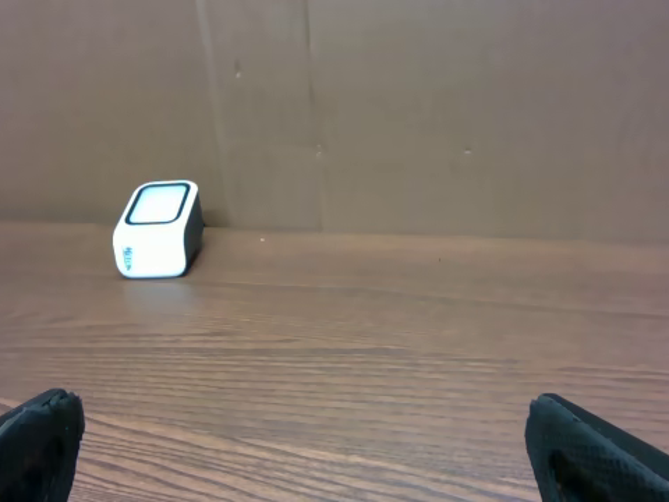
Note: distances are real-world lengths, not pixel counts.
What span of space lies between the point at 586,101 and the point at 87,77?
66.6cm

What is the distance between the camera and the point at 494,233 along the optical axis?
24.00 inches

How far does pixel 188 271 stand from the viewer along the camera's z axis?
1.852ft

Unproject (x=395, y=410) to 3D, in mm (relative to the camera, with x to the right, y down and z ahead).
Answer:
(45, 120, 342)

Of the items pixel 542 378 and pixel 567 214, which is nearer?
pixel 542 378

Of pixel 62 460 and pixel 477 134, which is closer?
pixel 62 460

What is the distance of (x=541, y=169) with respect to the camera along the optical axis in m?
0.560

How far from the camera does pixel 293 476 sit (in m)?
0.294

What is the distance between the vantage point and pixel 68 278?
565 mm

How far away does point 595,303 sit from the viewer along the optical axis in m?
0.458

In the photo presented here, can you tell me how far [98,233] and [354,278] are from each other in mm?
436

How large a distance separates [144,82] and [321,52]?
0.867 feet

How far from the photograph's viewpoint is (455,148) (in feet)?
1.876

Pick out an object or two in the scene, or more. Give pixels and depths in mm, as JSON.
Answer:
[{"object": "cardboard wall", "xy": [428, 112], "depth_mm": 560}]

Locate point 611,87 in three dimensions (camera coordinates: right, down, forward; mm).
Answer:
(302, -179, 505)

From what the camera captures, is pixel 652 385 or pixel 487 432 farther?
pixel 652 385

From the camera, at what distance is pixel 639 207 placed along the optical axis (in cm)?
55.5

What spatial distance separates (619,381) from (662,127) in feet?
1.035
